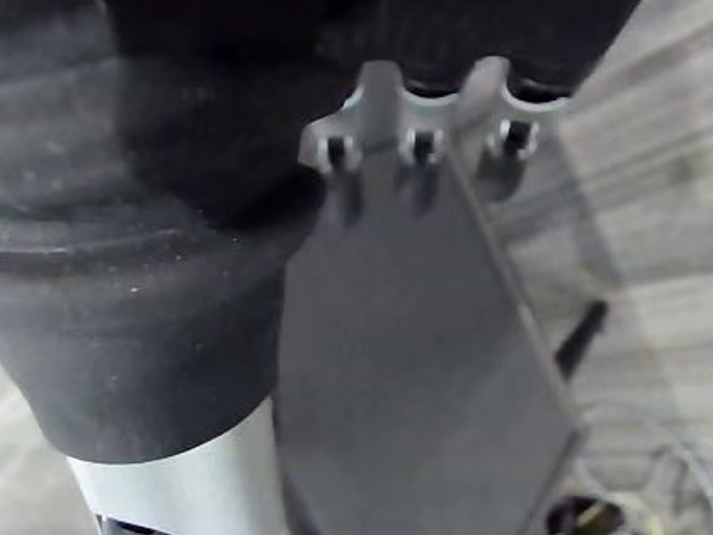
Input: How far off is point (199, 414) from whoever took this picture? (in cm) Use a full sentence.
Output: The z-distance from the camera to point (199, 414) is 6.8 cm.
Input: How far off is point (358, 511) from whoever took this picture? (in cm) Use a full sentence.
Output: The z-distance from the camera to point (358, 511) is 35.1 cm.
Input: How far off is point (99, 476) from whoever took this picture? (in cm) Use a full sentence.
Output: The z-distance from the camera to point (99, 476) is 6.9 cm.
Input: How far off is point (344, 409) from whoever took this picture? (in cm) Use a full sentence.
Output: The z-distance from the camera to point (344, 409) is 35.9 cm.
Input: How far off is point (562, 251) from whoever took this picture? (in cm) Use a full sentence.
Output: The z-distance from the camera to point (562, 251) is 72.6 cm.
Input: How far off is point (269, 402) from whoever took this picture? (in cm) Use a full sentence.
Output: The z-distance from the camera to point (269, 402) is 8.0 cm.
